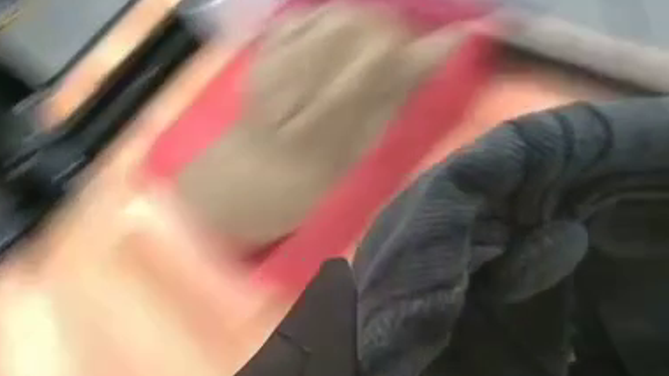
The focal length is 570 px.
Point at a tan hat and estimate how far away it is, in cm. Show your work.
Position in the image: (343, 62)
Edge pixels: (207, 227), (387, 9)
Apparent size = sqrt((387 - 207)**2 + (227 - 9)**2) = 283 px
True size ~ 19.8 cm
Depth = focal length * true size / apparent size = 570 * 19.8 / 283 = 39.9 cm
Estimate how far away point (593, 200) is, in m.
0.11
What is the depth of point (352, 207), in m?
0.40
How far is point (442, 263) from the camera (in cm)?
9.2
